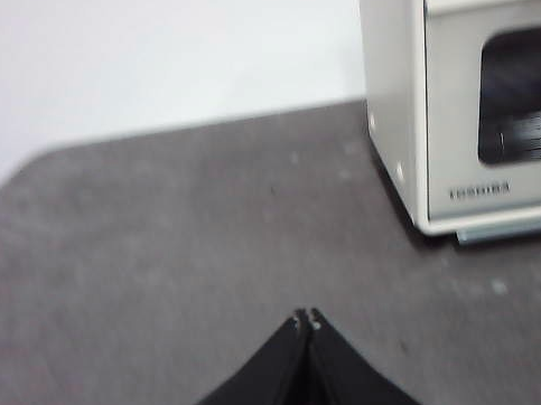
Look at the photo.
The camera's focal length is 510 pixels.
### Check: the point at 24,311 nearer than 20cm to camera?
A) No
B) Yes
A)

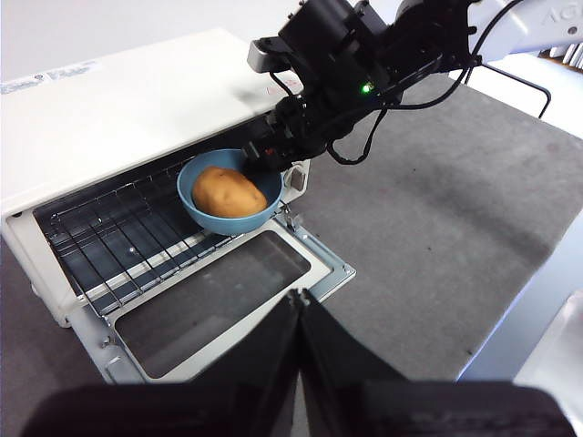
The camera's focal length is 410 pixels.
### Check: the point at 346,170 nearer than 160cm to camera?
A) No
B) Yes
B)

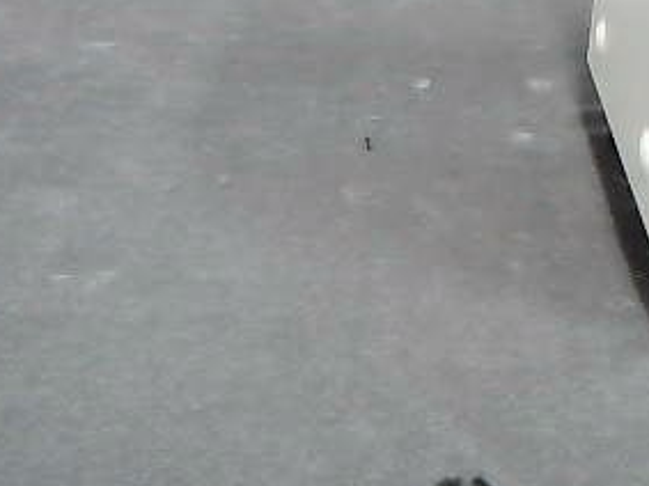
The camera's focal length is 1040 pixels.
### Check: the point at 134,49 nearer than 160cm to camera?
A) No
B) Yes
B)

